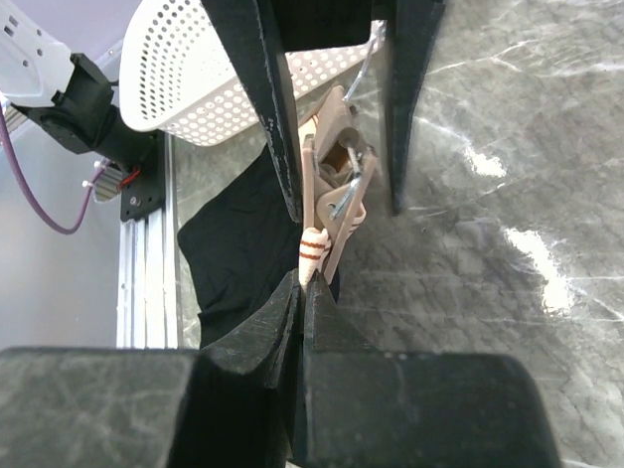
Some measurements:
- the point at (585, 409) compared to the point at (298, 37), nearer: the point at (298, 37)
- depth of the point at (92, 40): 68.7 centimetres
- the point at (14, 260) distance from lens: 62.3 centimetres
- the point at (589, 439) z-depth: 21.2 centimetres
